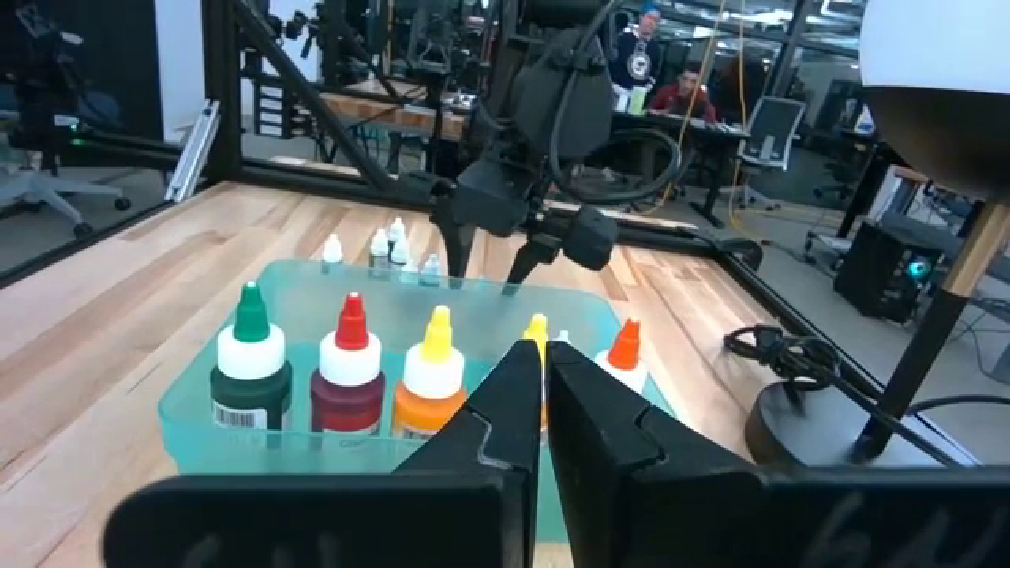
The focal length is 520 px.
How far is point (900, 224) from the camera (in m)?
3.213
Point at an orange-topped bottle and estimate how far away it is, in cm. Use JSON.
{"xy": [430, 395], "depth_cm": 22.8}
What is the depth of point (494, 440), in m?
0.065
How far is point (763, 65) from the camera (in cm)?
416.7
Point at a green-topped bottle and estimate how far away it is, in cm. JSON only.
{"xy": [250, 376], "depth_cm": 22.3}
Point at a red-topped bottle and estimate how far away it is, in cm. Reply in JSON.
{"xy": [349, 377], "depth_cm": 22.9}
